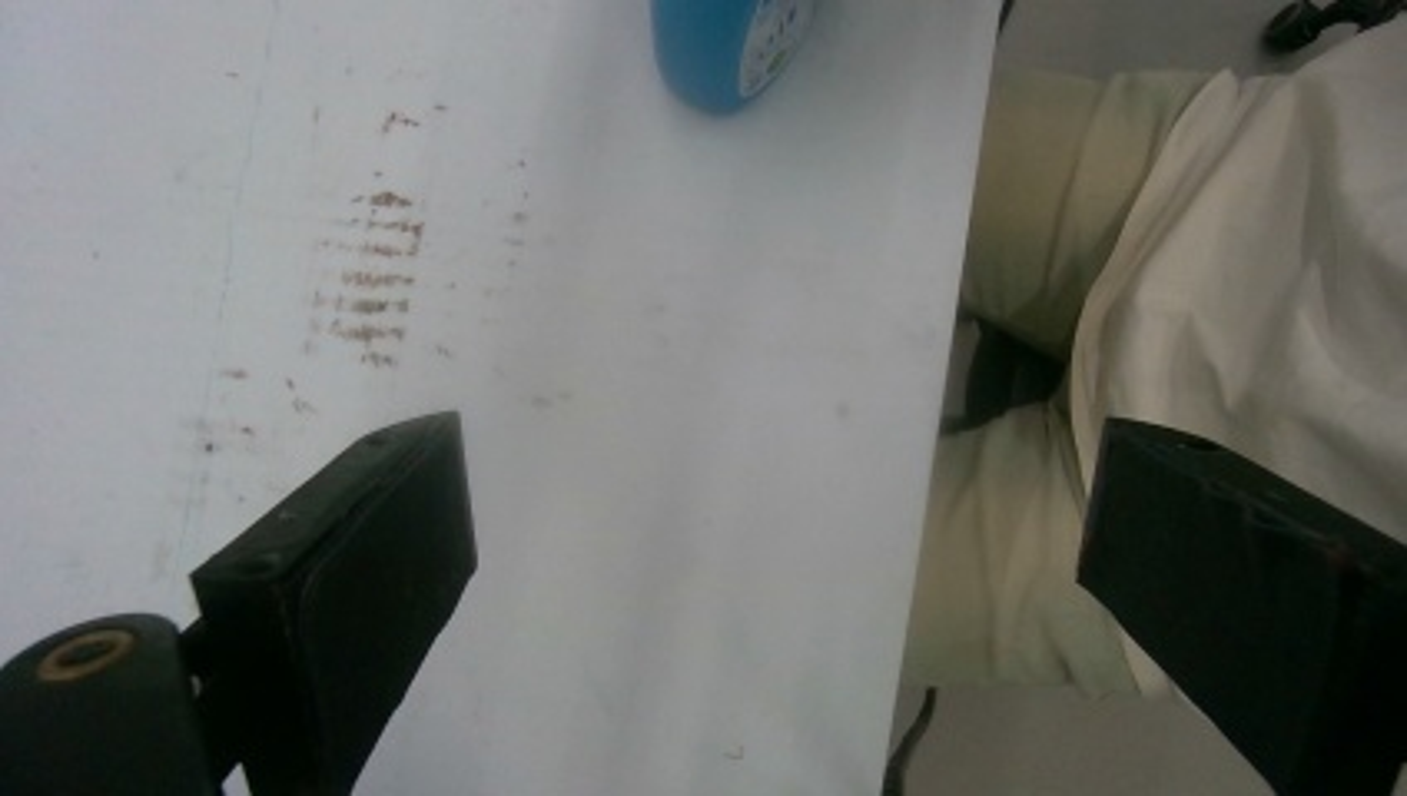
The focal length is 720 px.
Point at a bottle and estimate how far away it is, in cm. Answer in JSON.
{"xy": [731, 41], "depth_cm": 23.9}
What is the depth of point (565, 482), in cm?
29.4
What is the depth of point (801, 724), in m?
0.29
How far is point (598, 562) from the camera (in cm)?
29.3
